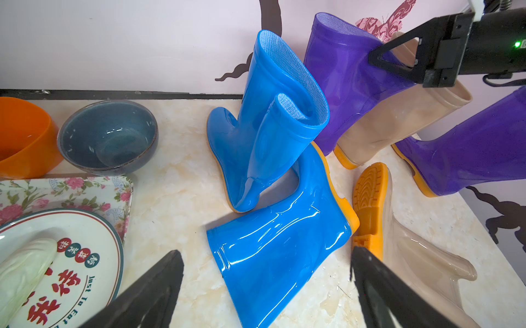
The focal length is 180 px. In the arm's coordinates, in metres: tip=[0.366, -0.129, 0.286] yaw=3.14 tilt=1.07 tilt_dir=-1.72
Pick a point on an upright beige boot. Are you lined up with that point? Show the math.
Upright beige boot: at (392, 119)
Where the gripper would land, going straight down: (227, 278)
Error right in the picture ≈ 0.282 m
Error up in the picture ≈ 0.243 m
Picture right, in the arm's axes = (cos(yaw), sin(yaw)) = (cos(3.14), sin(3.14)) = (-1.000, 0.002)
Picture up, in the arm's axes = (-sin(yaw), cos(yaw)) = (-0.002, -1.000)
Move = error right × picture right + error up × picture up = 0.282 × (-1.000, 0.002) + 0.243 × (-0.002, -1.000) = (-0.282, -0.242) m
Goal = tip + move = (0.366, -0.129) + (-0.282, -0.242) = (0.084, -0.371) m
Distance to move = √((-0.282)² + (-0.242)²) = 0.372 m
Lined up (within 0.02 m)? 0.372 ≥ 0.02, so no
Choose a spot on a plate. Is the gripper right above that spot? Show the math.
Plate: at (91, 241)
Where the gripper would land, going straight down: (227, 278)
Error right in the picture ≈ -0.211 m
Error up in the picture ≈ 0.045 m
Picture right, in the arm's axes = (cos(yaw), sin(yaw)) = (cos(3.14), sin(3.14)) = (-1.000, 0.002)
Picture up, in the arm's axes = (-sin(yaw), cos(yaw)) = (-0.002, -1.000)
Move = error right × picture right + error up × picture up = -0.211 × (-1.000, 0.002) + 0.045 × (-0.002, -1.000) = (0.211, -0.045) m
Goal = tip + move = (0.366, -0.129) + (0.211, -0.045) = (0.577, -0.174) m
Distance to move = √(0.211² + (-0.045)²) = 0.216 m
Lined up (within 0.02 m)? 0.216 ≥ 0.02, so no
